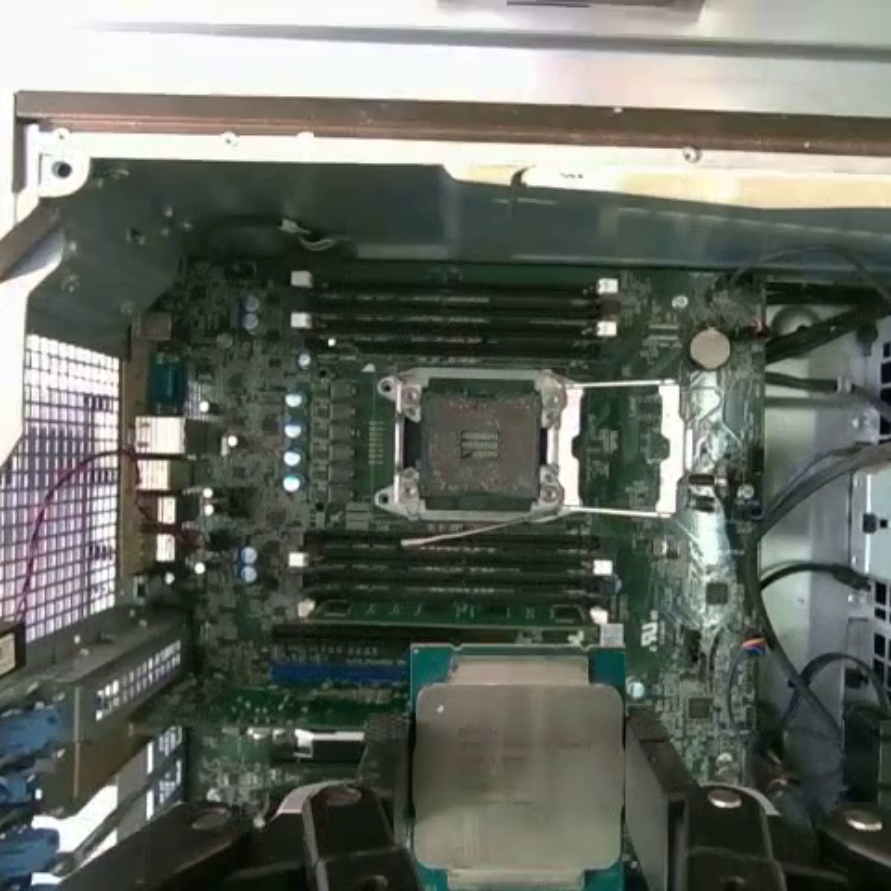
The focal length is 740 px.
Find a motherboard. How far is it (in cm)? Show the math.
Location: (453, 453)
Opposite edges: (144, 537), (745, 517)
Size in the image = sqrt((745 - 144)^2 + (537 - 517)^2) = 601 px
Physical size ≈ 29.5 cm
Depth = focal length * physical size / size in the image = 740 * 29.5 / 601 = 36.3 cm
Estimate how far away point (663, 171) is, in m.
0.226
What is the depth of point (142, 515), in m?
0.347
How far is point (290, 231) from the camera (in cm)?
32.5
